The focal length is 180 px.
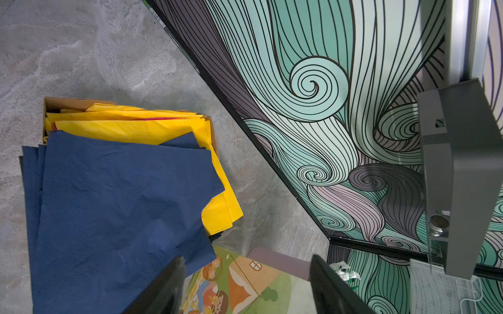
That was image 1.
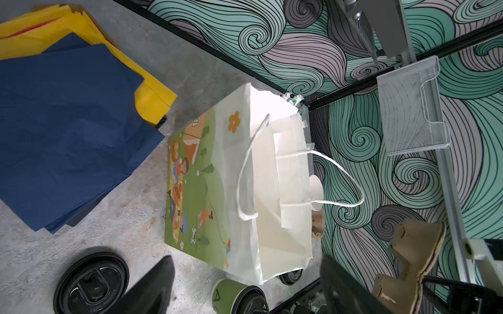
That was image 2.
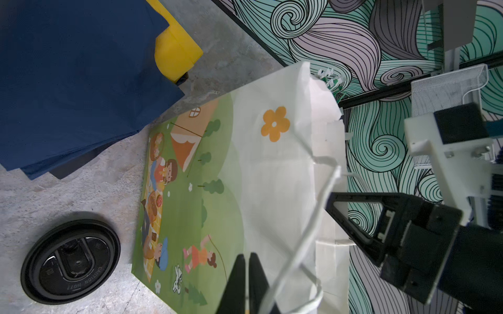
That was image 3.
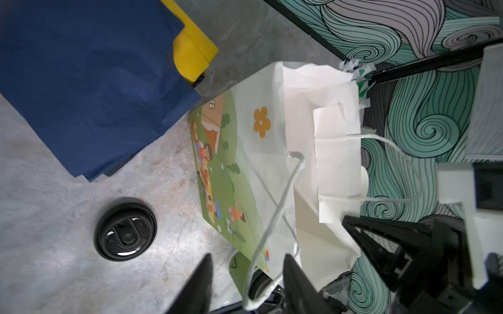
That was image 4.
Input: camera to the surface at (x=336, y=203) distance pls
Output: 23.9 cm
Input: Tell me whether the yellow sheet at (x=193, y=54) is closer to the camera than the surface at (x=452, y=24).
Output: Yep
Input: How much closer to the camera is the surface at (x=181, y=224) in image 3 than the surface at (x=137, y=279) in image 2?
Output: 13.2 cm
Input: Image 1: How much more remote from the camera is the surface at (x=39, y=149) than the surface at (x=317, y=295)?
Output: 7.6 cm
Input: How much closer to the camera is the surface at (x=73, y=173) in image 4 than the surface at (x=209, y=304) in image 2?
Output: 19.4 cm
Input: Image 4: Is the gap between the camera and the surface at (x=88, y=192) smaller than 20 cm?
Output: Nope
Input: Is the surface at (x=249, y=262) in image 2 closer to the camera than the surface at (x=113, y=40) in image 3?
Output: Yep
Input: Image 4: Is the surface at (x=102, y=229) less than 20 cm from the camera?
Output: Nope
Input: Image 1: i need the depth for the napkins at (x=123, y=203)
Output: 21.6 cm
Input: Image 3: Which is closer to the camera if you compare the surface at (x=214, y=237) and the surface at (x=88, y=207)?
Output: The surface at (x=214, y=237)
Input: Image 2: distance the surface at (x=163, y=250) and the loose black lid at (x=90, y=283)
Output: 11.5 cm
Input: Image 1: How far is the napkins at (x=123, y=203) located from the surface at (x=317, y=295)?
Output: 22.8 cm
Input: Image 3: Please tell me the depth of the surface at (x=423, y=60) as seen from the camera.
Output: 57.5 cm
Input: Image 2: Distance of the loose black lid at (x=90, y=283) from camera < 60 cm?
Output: Yep
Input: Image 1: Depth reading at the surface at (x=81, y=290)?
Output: 16.8 cm
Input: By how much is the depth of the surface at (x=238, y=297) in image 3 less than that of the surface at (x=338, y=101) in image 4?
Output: 14.2 cm
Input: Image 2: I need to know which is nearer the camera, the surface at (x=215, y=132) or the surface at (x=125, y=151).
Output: The surface at (x=215, y=132)
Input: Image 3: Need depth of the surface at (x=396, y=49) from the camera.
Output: 55.0 cm
